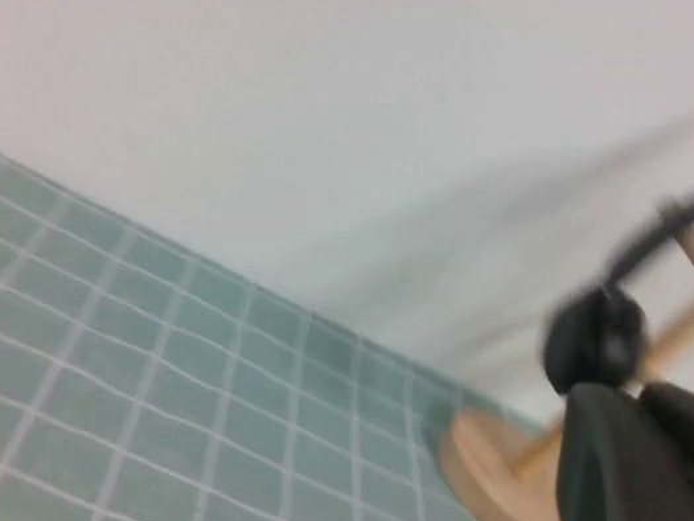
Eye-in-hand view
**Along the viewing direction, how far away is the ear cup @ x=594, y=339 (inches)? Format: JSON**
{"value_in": 18.7}

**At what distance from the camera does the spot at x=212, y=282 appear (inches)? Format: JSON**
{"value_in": 24.6}

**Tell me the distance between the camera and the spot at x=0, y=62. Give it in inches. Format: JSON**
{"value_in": 21.4}

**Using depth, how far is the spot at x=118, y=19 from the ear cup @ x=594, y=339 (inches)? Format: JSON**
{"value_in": 14.3}

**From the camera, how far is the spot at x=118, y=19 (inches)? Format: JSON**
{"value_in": 20.8}

